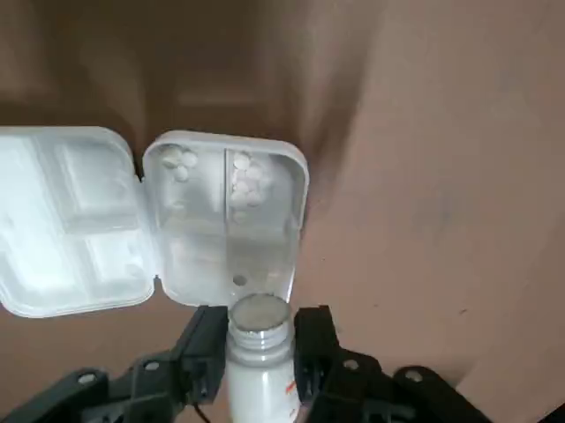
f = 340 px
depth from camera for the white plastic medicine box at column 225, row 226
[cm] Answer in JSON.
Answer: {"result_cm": 17.5}
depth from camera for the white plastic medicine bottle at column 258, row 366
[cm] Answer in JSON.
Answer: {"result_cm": 11.9}
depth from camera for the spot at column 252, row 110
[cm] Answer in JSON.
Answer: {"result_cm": 15.8}
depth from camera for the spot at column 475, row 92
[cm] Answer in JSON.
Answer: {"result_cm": 16.3}
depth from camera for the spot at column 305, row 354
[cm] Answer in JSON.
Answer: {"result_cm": 11.0}
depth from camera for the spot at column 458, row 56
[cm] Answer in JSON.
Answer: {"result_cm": 15.2}
